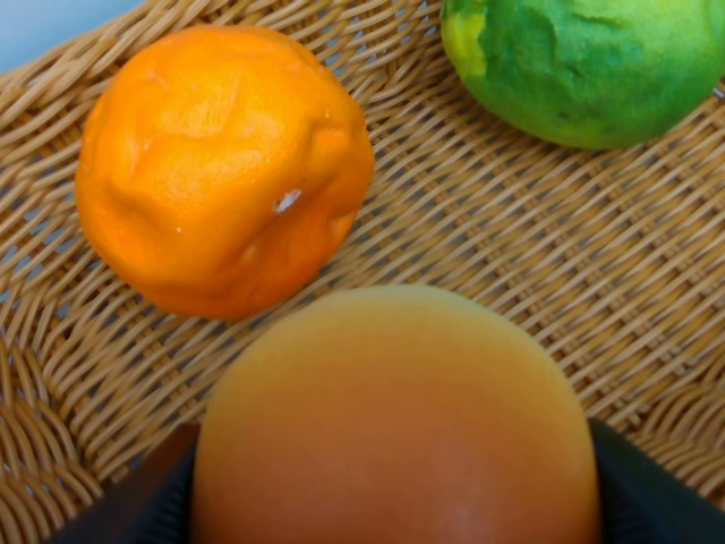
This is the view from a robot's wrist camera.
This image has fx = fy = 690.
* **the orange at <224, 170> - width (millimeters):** 69
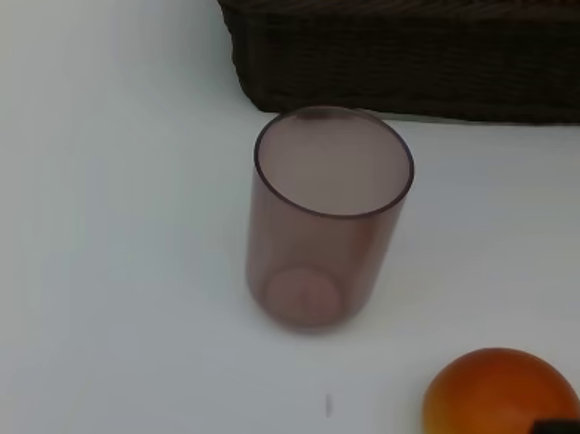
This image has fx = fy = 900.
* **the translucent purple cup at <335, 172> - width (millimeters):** 64
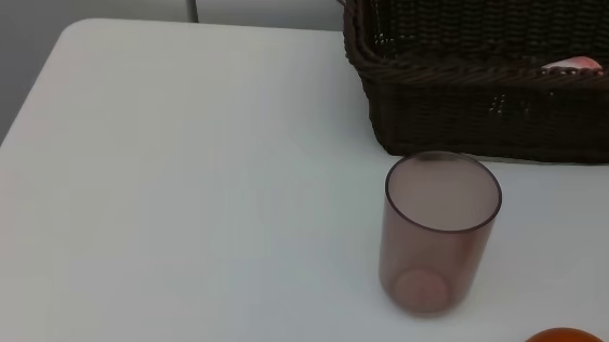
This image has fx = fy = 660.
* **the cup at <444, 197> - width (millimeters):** 65
